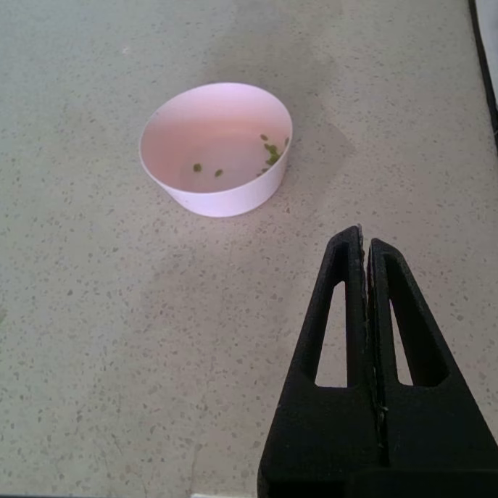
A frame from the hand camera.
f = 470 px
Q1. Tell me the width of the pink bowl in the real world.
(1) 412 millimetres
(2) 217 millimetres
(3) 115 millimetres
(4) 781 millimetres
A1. (3)

